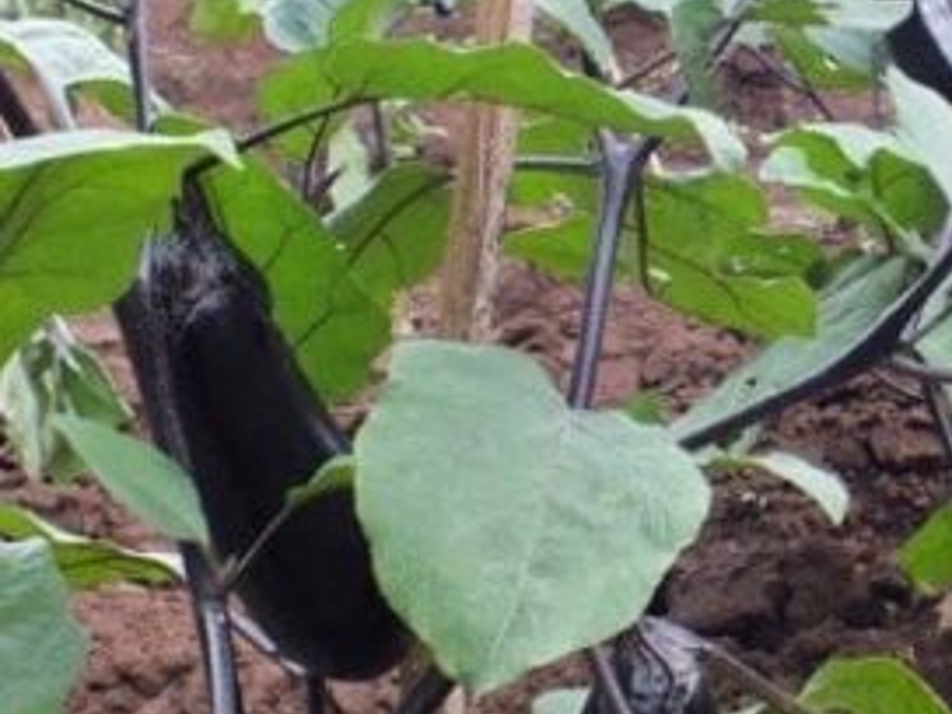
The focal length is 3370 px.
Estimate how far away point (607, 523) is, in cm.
112.5
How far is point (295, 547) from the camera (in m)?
1.227
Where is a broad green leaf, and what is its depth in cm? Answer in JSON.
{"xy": [484, 85], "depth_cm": 119.9}
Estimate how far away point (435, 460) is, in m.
1.130
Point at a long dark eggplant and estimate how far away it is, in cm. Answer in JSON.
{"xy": [253, 446], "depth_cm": 124.9}
